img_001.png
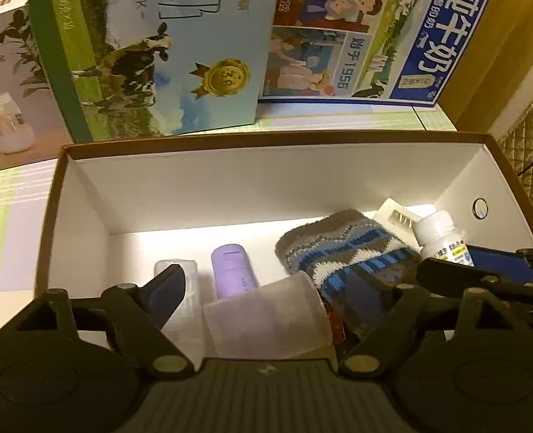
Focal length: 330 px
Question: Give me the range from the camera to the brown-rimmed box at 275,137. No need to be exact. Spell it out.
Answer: Twenty centimetres.

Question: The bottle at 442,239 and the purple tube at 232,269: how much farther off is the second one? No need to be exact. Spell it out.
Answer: Eight centimetres.

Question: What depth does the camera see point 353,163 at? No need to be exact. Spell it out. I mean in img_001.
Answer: Twenty-four centimetres.

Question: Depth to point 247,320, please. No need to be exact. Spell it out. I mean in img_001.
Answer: Twenty-one centimetres.

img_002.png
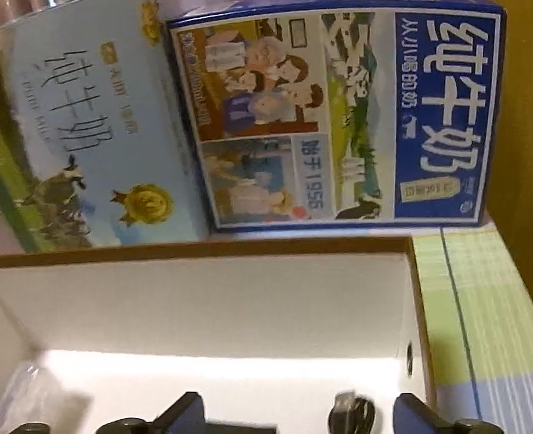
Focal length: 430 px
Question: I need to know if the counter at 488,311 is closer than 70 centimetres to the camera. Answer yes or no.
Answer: Yes.

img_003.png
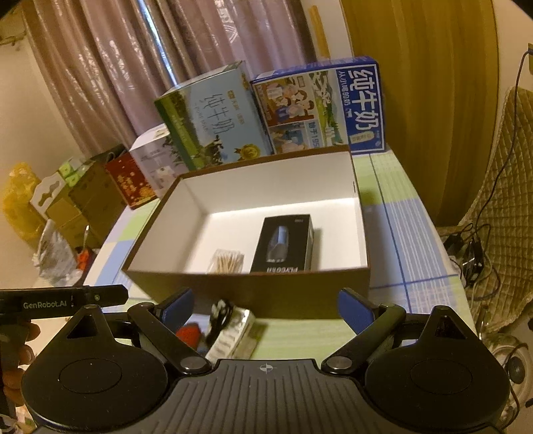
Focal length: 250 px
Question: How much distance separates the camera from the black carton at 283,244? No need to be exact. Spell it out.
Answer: Thirty-eight centimetres.

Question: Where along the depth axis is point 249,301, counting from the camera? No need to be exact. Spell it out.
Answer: Thirty-one centimetres.

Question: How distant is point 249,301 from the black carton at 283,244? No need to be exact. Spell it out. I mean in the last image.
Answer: Eleven centimetres.

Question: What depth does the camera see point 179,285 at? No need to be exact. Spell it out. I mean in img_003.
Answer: Thirty-one centimetres.

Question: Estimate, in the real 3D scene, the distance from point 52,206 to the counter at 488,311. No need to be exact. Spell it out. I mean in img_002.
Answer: Forty-two centimetres.

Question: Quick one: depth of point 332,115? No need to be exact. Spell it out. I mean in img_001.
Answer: Thirty-nine centimetres.

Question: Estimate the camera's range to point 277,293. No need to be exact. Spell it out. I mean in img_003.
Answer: Twenty-eight centimetres.

